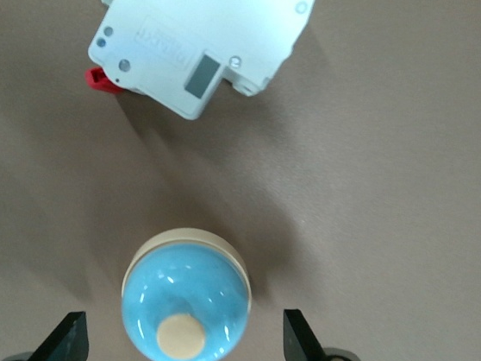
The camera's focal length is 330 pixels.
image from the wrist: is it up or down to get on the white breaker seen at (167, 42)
Up
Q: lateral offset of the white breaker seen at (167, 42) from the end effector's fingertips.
Left: 0.3 centimeters
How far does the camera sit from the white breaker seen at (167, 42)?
Around 11.6 centimeters
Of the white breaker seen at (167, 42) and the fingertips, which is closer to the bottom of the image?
The fingertips
